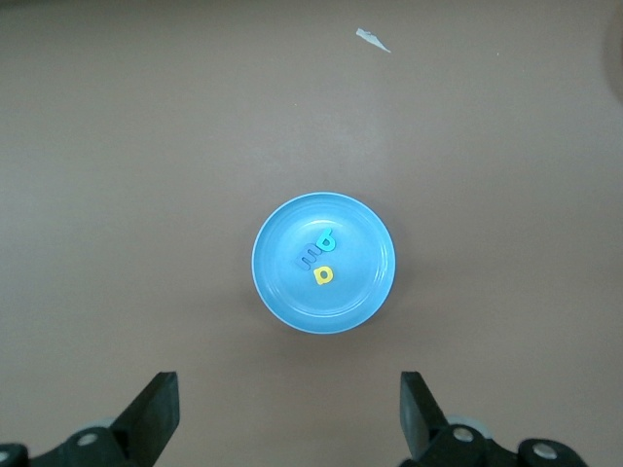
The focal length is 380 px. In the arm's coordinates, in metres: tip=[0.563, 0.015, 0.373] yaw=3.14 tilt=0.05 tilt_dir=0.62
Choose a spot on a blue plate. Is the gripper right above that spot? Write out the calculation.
Blue plate: at (323, 262)
Where the gripper would land: (317, 251)
Error right in the picture ≈ 0.008 m
Error up in the picture ≈ -0.017 m
Picture right, in the arm's axes = (cos(yaw), sin(yaw)) = (cos(3.14), sin(3.14)) = (-1.000, 0.002)
Picture up, in the arm's axes = (-sin(yaw), cos(yaw)) = (-0.002, -1.000)
Move = error right × picture right + error up × picture up = 0.008 × (-1.000, 0.002) + (-0.017) × (-0.002, -1.000) = (-0.008, 0.017) m
Target = tip + move = (0.563, 0.015) + (-0.008, 0.017) = (0.555, 0.032) m
Distance to move = √((-0.008)² + 0.017²) = 0.019 m
Lined up (within 0.02 m)? 0.019 < 0.02, so yes
